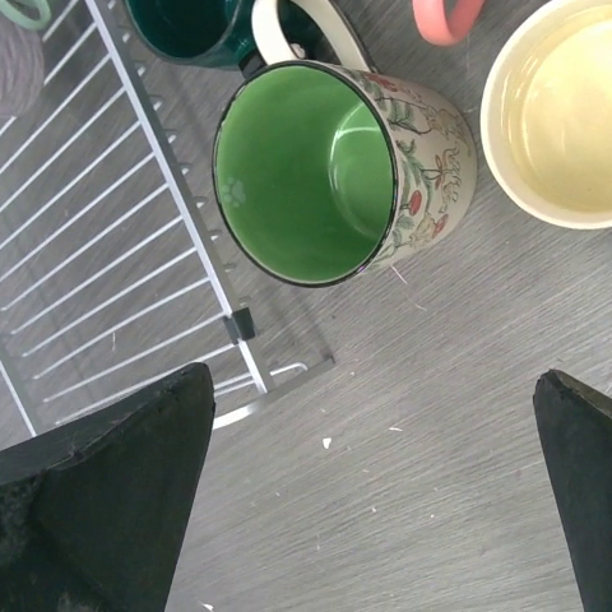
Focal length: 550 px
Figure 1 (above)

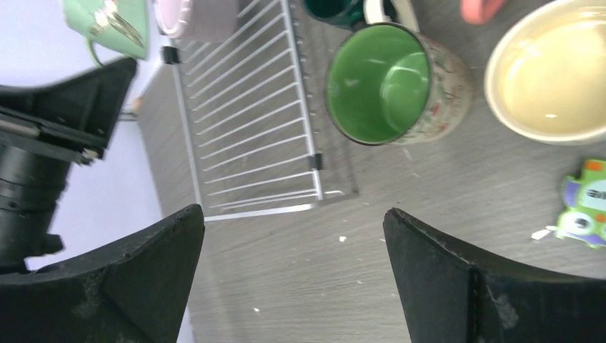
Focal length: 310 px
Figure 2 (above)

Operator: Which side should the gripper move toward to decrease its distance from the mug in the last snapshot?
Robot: left
